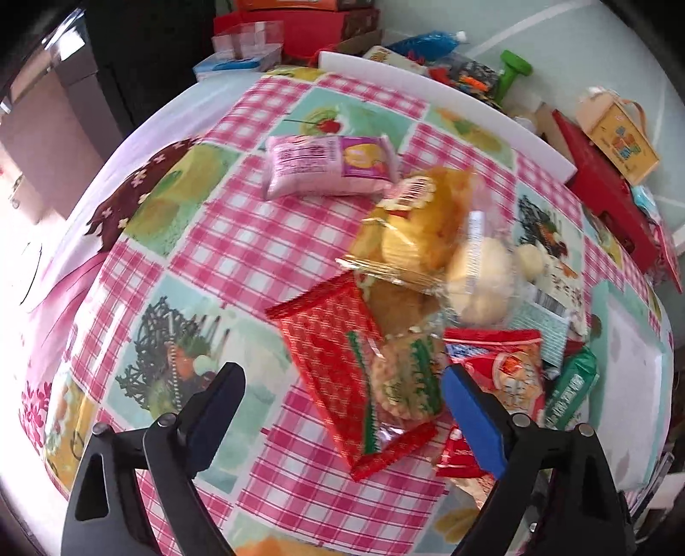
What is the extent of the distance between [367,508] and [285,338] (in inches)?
4.89

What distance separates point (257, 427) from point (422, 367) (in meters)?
0.104

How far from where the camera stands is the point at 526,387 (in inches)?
4.21

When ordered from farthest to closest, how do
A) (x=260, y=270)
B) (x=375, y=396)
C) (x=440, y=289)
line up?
1. (x=260, y=270)
2. (x=440, y=289)
3. (x=375, y=396)

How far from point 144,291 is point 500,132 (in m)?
0.435

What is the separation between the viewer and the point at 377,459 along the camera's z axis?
13.2 centimetres

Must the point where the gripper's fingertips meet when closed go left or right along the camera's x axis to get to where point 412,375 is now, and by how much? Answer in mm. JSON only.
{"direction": "right", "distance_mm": 38}

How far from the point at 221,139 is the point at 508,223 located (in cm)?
29.0

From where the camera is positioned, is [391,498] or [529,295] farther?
[529,295]

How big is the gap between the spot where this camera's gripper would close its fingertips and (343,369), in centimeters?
1.6

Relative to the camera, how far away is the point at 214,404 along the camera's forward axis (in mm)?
79

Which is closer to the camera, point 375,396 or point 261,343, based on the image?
point 375,396

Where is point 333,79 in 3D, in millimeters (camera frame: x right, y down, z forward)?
(-9, -254, 235)

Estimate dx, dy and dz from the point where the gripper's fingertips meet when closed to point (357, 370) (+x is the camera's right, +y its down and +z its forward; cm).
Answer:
(0.9, 0.8, 1.3)

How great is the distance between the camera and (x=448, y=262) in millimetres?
144

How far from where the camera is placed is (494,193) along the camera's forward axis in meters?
0.217

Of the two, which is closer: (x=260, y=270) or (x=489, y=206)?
(x=489, y=206)

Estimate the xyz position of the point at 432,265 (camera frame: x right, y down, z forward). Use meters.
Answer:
(0.052, -0.016, 0.143)

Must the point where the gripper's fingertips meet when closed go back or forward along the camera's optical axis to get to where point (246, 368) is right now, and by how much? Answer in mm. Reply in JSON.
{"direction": "forward", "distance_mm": 20}

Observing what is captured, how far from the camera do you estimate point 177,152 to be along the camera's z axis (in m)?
0.200

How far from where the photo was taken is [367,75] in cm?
26.7

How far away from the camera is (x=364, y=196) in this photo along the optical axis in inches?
7.84

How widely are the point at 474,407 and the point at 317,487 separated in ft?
0.371

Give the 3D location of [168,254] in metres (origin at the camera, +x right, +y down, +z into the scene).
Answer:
(-0.134, -0.031, 0.170)

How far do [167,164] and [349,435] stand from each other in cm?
28.0

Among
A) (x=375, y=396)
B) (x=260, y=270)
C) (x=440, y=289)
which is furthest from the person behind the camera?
(x=260, y=270)

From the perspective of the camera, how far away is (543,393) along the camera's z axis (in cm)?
10.5
